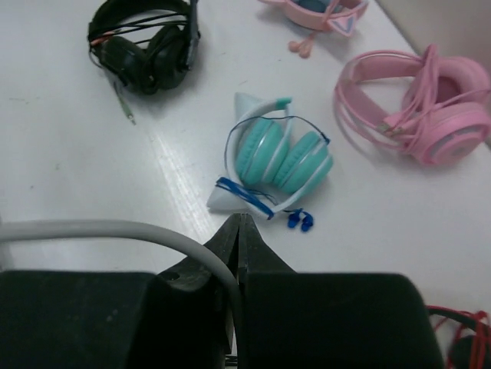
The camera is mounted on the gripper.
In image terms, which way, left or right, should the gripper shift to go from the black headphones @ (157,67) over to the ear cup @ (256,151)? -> right
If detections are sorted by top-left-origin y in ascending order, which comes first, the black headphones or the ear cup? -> the black headphones
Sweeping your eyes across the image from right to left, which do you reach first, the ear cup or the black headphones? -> the ear cup
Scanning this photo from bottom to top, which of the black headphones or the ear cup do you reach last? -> the black headphones
